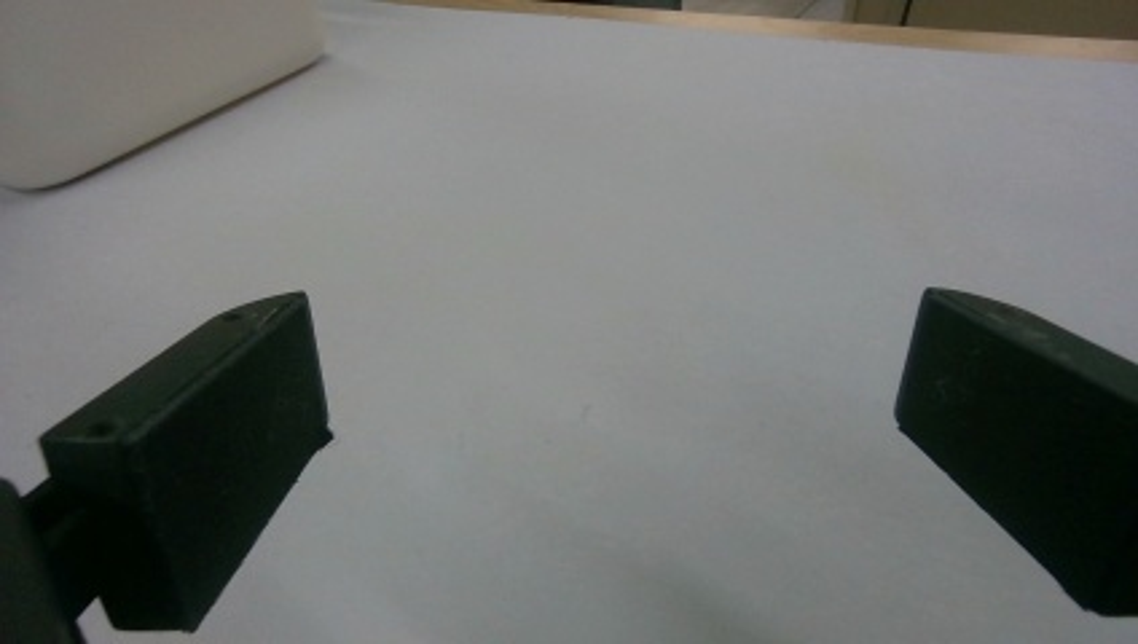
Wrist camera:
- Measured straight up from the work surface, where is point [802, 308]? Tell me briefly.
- Its height is 0.0 cm.
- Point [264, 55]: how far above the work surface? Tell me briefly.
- Its height is 2.5 cm.
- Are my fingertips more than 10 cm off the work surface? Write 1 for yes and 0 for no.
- 0
